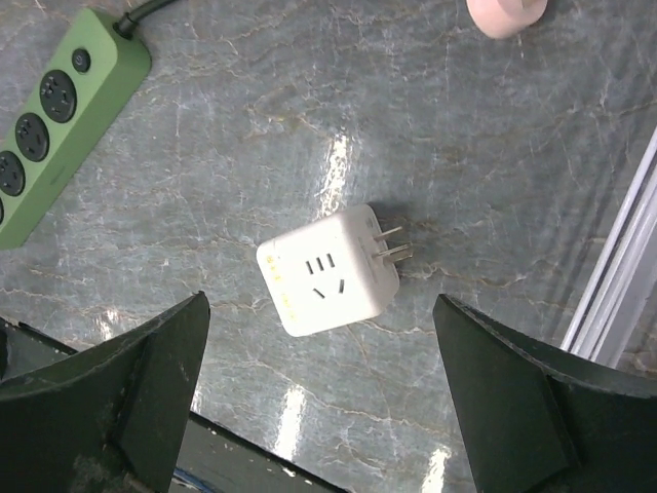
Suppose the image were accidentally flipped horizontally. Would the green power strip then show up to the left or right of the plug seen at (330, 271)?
right
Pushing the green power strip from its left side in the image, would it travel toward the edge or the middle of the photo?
the middle
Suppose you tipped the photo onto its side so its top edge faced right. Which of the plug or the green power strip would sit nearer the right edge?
the green power strip
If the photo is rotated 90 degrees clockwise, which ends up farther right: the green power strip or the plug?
the green power strip
